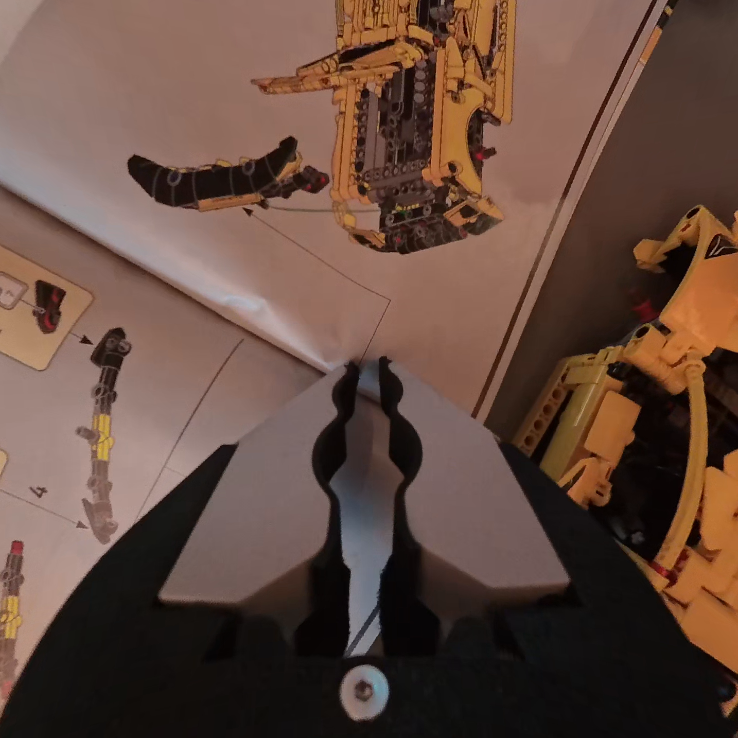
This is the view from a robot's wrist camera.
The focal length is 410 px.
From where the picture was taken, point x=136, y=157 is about 0.139 m away.
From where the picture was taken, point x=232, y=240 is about 0.145 m away.
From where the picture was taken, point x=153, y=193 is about 0.139 m away.
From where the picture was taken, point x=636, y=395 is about 0.151 m away.
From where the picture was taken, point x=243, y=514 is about 0.076 m away.
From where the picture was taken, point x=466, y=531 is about 0.072 m away.
